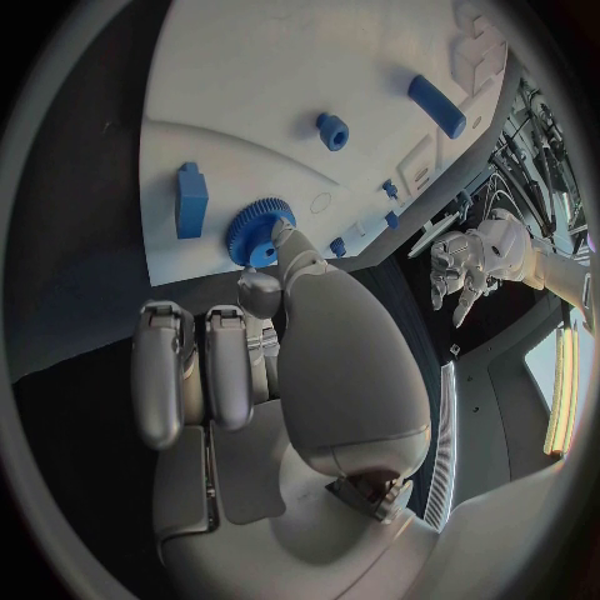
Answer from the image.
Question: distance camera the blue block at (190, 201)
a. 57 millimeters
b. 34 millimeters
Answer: a.

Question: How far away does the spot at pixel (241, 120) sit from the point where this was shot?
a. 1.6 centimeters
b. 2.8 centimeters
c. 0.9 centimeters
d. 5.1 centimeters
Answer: d.

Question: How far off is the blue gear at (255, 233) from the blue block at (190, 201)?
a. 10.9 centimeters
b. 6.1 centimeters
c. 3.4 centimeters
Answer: b.

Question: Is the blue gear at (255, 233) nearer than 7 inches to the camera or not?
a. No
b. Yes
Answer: b.

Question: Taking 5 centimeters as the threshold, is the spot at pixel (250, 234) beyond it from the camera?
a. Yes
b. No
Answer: a.

